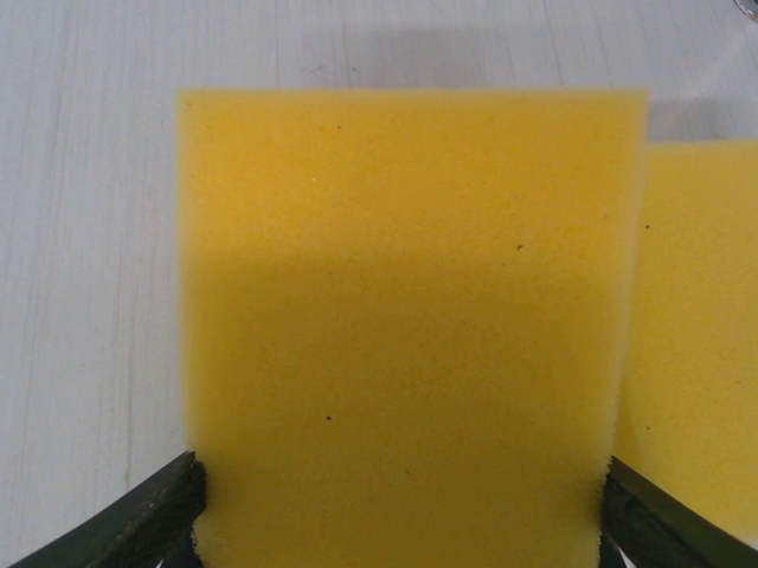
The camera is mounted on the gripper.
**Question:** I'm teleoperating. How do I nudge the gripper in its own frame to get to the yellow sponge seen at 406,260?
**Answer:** right by 0.1 cm, up by 4.6 cm, back by 0.7 cm

